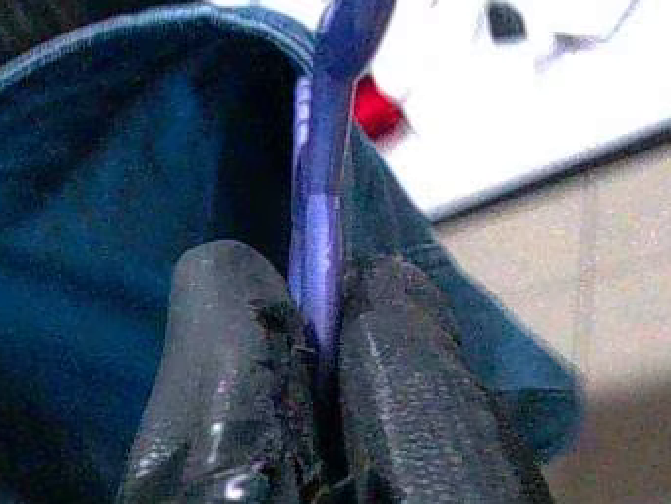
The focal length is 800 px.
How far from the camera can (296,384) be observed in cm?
6.8

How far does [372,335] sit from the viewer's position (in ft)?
0.24

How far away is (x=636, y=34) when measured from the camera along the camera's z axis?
1.499ft

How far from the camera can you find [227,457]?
5.8 centimetres

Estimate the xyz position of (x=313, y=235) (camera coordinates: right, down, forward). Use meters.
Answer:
(-0.002, -0.002, 0.080)

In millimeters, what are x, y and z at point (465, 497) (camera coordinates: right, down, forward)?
(9, 18, 59)

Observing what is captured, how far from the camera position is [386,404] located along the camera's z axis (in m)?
0.07

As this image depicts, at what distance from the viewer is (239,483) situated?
0.06m

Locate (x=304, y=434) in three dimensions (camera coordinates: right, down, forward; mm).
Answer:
(-3, 15, 64)

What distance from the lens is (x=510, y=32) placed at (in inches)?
19.14

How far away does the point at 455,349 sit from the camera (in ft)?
0.25

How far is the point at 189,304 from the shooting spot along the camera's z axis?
7.6 cm
